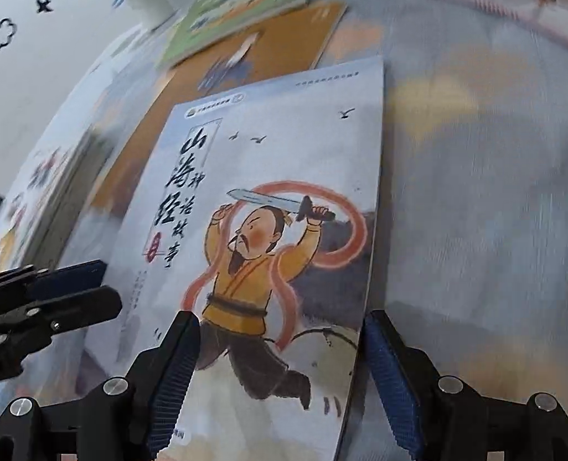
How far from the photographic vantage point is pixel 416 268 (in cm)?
12.2

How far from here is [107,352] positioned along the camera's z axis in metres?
0.179

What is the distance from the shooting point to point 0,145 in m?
1.122

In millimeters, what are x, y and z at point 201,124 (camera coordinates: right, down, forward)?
(-60, -77, 235)

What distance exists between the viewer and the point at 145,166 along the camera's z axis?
24.6 centimetres

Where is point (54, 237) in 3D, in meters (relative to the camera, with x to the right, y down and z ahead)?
(-0.216, 0.006, 0.270)

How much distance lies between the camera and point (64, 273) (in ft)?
0.613

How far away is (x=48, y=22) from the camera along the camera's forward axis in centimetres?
114.1

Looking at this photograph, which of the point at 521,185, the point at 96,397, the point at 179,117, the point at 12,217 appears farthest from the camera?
the point at 12,217

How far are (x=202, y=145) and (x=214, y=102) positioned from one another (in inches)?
1.82

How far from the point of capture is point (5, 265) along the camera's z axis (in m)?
0.268

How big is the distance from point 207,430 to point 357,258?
0.323ft

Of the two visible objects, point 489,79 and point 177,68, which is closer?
point 489,79

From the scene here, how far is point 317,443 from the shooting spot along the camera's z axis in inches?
4.20

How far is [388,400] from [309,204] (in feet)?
0.315

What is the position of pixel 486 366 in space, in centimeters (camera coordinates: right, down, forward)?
(6.8, 4.5, 9.3)

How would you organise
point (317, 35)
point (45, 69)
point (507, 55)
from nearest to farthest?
1. point (507, 55)
2. point (317, 35)
3. point (45, 69)

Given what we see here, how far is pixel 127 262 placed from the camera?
0.665ft

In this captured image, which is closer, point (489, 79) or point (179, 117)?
point (489, 79)

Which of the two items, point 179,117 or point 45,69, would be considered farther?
point 45,69

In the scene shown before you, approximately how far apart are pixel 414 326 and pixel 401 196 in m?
0.055

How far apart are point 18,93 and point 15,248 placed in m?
1.444

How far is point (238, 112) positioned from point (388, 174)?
11.9 centimetres
